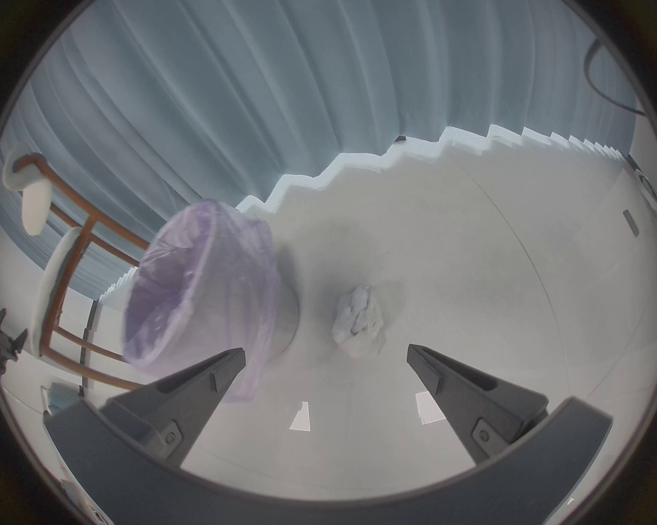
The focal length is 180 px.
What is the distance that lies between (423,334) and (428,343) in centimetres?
1.6

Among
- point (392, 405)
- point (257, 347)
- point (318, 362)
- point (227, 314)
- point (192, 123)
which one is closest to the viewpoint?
point (227, 314)

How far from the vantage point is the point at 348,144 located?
0.48 meters

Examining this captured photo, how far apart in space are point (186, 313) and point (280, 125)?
48.7cm

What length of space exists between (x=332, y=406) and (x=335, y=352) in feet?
0.30

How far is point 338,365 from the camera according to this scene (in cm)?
27.0

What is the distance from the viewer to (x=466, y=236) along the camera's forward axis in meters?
0.30

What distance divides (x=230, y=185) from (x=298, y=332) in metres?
0.53

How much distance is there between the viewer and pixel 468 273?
0.869ft

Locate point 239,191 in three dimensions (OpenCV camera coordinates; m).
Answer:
(-0.316, -0.256, 0.567)

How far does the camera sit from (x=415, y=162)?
43.2 centimetres

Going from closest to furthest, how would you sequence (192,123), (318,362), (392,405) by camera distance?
1. (392,405)
2. (318,362)
3. (192,123)

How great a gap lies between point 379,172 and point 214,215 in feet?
1.45

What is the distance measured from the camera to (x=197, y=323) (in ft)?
0.41

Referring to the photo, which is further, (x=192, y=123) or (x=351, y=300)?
(x=192, y=123)

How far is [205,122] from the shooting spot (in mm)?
295

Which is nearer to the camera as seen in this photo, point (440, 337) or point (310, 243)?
point (440, 337)

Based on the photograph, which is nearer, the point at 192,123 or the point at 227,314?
the point at 227,314

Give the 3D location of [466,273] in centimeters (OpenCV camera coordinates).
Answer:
(24.9, 1.9, 26.6)

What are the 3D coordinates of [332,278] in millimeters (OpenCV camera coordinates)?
(9, 31, 356)

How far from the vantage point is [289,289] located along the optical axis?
37.2 centimetres

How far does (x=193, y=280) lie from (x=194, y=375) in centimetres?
10.3

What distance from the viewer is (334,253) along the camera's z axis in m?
0.38
